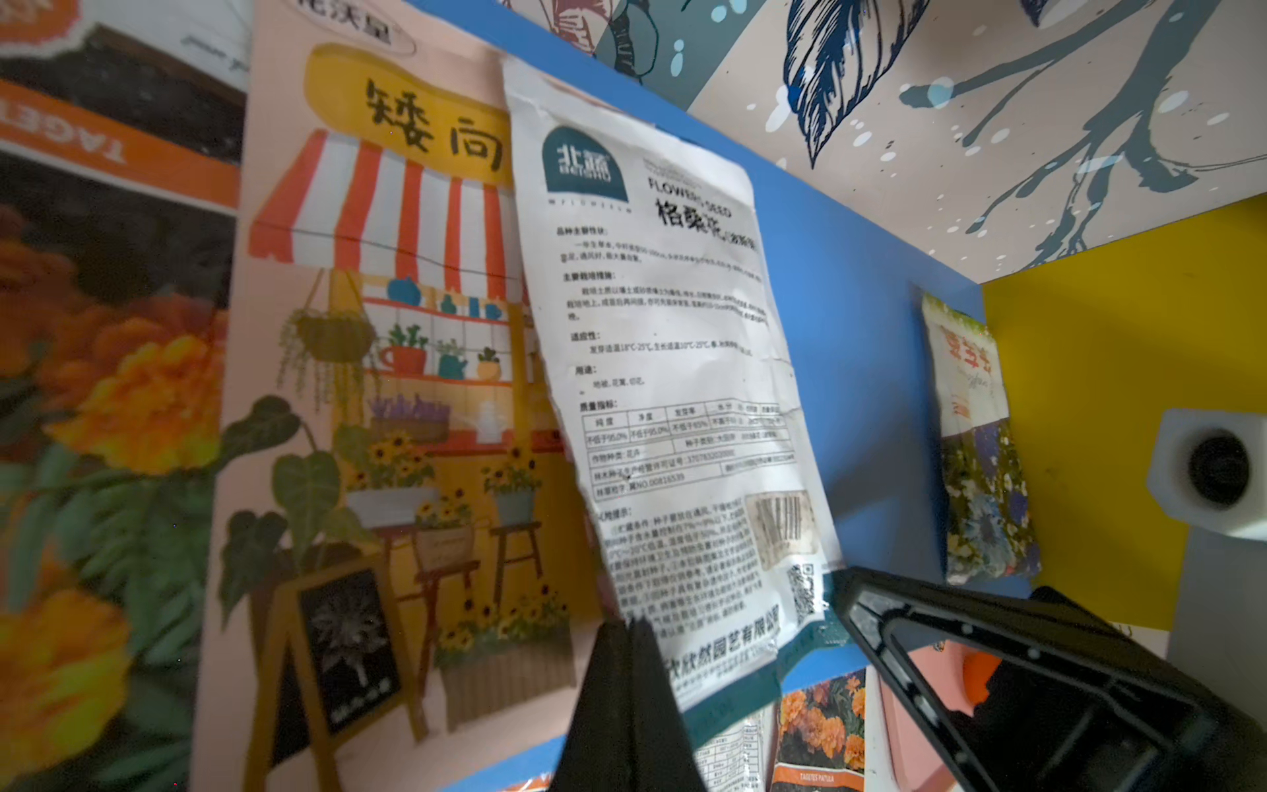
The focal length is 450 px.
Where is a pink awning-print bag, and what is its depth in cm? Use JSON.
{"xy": [384, 384], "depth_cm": 9.5}
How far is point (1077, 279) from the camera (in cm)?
27.2
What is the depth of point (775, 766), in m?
0.323
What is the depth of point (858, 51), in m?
0.331
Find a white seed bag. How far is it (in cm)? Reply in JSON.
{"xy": [671, 384], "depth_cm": 13.2}
